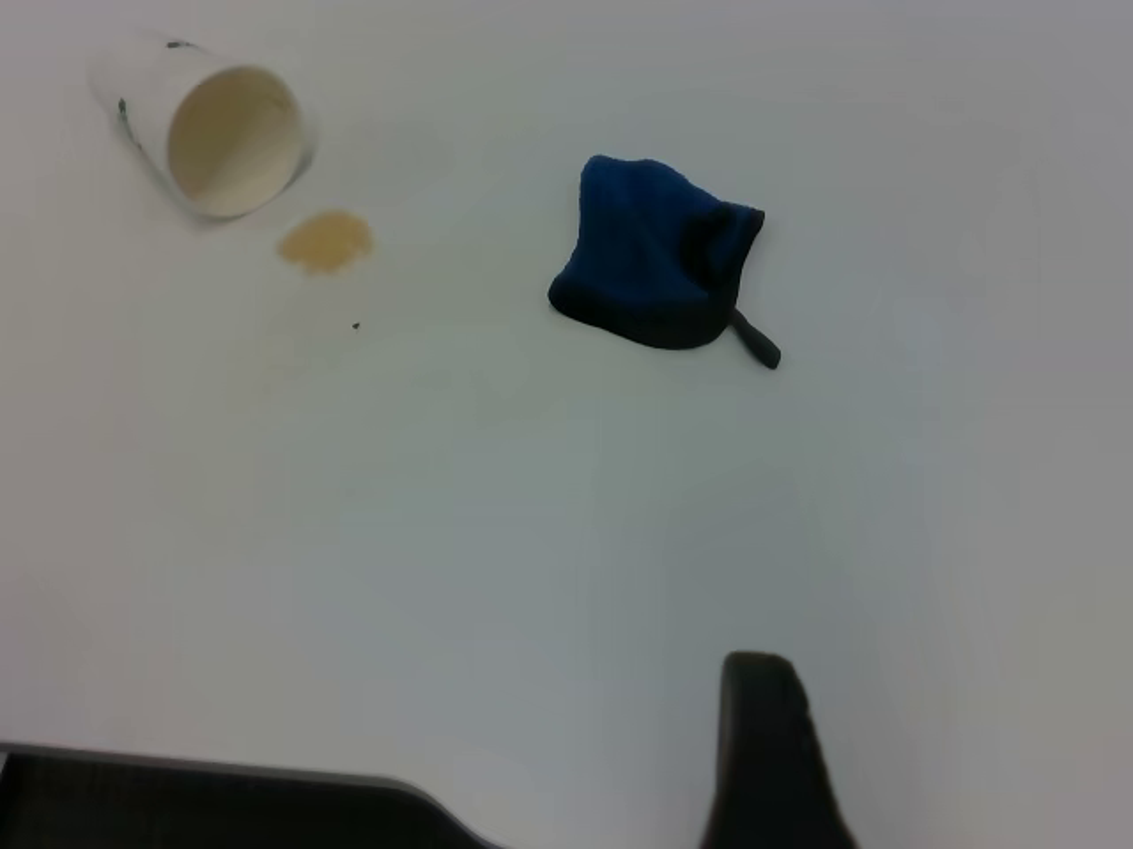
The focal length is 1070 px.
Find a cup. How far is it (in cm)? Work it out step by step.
Location: (215, 122)
Edges: (147, 156), (257, 67)
Span in the image = √((257 − 147)² + (156 − 67)²) = 141 px
Real span ≈ 7.8 cm
Distance from the camera = focal length × real span ÷ span in the image = 1070 × 7.8 ÷ 141 = 59.2 cm
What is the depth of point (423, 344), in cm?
57.9
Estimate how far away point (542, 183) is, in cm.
64.0
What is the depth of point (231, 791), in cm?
45.8
